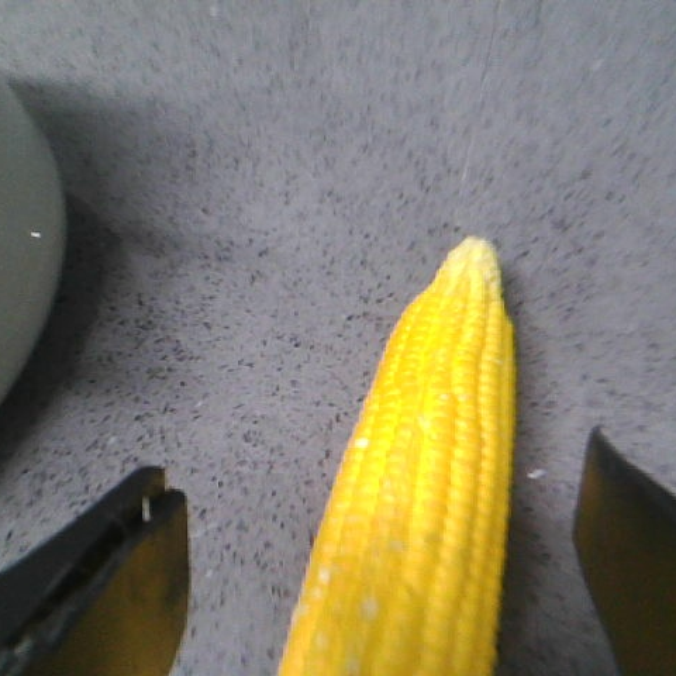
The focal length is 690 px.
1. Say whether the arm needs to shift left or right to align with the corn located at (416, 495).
right
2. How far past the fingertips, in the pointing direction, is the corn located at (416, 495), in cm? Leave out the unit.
5
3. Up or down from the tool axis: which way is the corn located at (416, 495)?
down
